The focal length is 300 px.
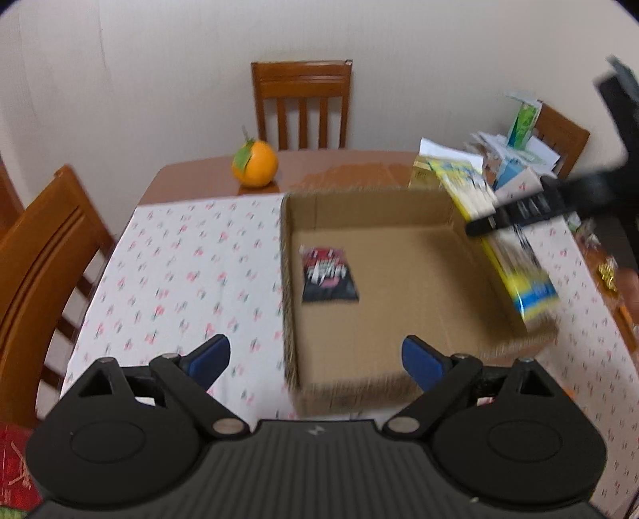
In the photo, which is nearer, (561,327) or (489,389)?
(489,389)

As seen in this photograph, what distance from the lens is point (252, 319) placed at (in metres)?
0.310

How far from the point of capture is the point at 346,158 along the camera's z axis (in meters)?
0.582

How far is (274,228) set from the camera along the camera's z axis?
0.415m

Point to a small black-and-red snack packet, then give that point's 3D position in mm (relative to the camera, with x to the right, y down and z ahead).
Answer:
(328, 276), at (13, 7, 313)

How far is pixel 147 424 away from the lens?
5.4 cm

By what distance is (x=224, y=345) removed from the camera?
12.9 centimetres

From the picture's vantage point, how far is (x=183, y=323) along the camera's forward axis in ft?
0.995

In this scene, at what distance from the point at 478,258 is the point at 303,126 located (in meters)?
0.964

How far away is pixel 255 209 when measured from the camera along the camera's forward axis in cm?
44.5

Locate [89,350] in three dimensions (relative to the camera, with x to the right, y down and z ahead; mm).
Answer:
(-267, 96, 266)

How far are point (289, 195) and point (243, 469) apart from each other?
0.333m

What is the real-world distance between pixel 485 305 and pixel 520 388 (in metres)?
0.274

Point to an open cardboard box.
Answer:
(288, 280)

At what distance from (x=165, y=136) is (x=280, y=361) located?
1225 mm

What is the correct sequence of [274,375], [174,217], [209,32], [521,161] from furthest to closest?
[521,161] → [209,32] → [174,217] → [274,375]

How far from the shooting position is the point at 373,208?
0.382m

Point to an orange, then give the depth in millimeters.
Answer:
[256,164], 451 millimeters

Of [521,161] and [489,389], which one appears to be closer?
[489,389]

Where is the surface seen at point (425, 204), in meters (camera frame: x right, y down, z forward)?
(0.151, -0.089, 0.386)
